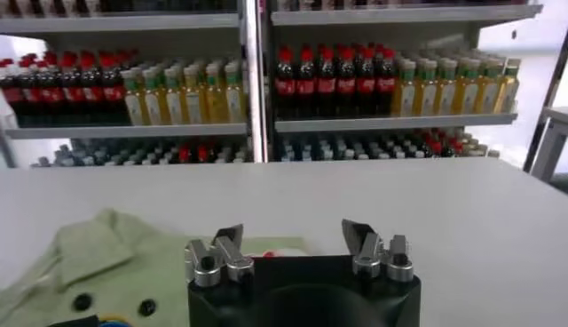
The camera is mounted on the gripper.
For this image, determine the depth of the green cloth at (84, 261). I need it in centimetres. 31
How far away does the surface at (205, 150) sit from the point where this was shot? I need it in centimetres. 113
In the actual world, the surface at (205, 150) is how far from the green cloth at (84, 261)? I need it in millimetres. 839
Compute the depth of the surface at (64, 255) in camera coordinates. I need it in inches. 13
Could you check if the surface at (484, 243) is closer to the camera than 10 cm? nope
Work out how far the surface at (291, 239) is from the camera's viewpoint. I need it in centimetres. 35
